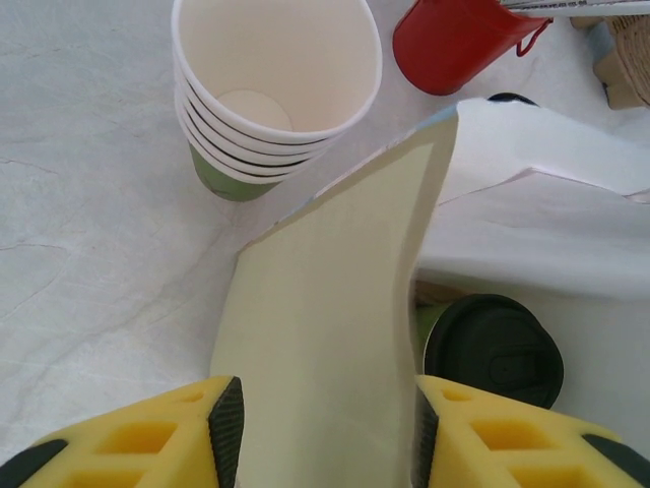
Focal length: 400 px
<question>Which has the lower depth value, the red mug at 456,42 or the lid at 493,352? Use a full sentence.</question>
<answer>In this photo, of the red mug at 456,42 and the lid at 493,352, the one closer to the camera is the lid.</answer>
<question>Which has the larger distance to the camera, the spot at 459,150 or the spot at 116,280? Use a full sentence.</question>
<answer>Of the spot at 459,150 and the spot at 116,280, the one farther from the camera is the spot at 116,280.</answer>
<question>Distance of the spot at 401,26 from the lens? Use a full sentence.</question>
<answer>The camera is separated from the spot at 401,26 by 0.376m.</answer>
<question>I need to know which is nearer the camera, the spot at 126,228 or the spot at 299,154. Use a full sentence.</question>
<answer>The spot at 126,228 and the spot at 299,154 differ in depth, and the closer of them is the spot at 299,154.</answer>
<question>depth of the spot at 572,409
Use a full sentence.</question>
<answer>The spot at 572,409 sits 0.242m from the camera.</answer>
